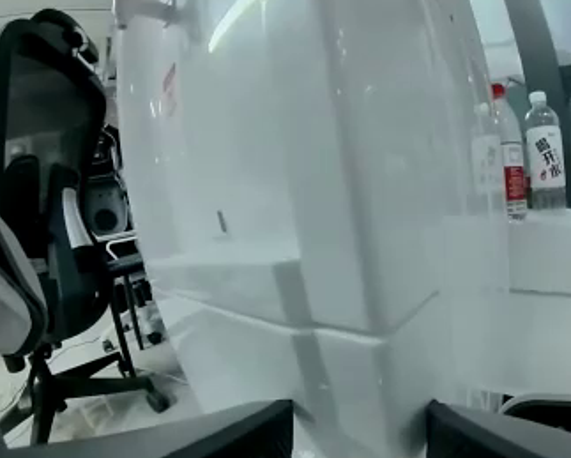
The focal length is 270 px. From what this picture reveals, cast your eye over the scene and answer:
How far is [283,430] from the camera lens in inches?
3.13

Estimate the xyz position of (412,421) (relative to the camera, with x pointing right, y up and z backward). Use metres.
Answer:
(0.040, -0.064, -0.067)

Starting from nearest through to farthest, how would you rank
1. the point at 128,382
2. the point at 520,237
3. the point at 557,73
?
the point at 520,237 < the point at 557,73 < the point at 128,382

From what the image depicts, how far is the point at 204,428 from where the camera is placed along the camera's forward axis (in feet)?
0.203

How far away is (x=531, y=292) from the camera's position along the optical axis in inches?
10.21

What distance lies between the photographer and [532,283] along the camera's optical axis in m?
0.258

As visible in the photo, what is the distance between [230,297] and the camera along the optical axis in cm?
11.2

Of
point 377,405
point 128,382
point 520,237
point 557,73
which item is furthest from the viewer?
point 128,382

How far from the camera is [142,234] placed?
0.903 feet

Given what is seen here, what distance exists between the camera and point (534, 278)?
0.841ft

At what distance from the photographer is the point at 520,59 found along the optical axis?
38.8 centimetres

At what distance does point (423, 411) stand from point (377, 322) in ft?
0.151

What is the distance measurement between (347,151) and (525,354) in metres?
0.431

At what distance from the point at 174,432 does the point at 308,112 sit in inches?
3.58

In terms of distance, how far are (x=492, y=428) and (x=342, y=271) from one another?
0.061 meters

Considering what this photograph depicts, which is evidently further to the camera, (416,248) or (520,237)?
(520,237)

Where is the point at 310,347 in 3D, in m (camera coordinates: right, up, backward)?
(0.007, -0.038, -0.082)

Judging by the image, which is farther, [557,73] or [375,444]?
[557,73]

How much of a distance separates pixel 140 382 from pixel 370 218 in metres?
0.866

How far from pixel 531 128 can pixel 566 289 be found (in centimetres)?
29.8

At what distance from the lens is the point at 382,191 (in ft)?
0.226

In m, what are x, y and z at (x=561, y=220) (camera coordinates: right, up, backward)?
(0.391, 0.032, -0.259)
